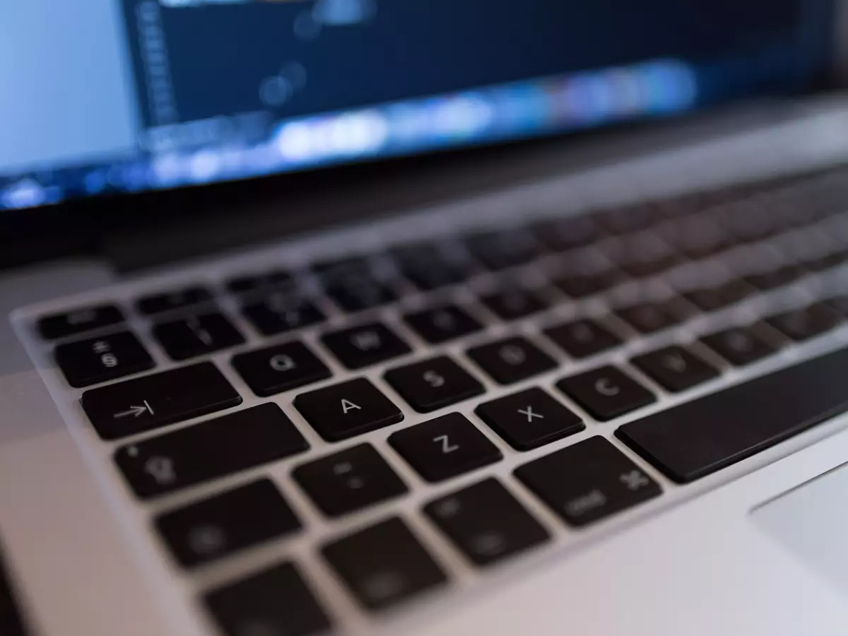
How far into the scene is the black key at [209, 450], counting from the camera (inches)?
~6.6 inches.

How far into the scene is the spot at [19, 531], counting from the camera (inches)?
~6.1 inches.

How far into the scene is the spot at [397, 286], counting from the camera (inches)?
~8.6 inches.

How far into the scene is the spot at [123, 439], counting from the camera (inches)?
~6.7 inches.

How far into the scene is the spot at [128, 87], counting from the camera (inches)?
~8.4 inches.

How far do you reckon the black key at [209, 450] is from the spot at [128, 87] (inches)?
~3.1 inches.

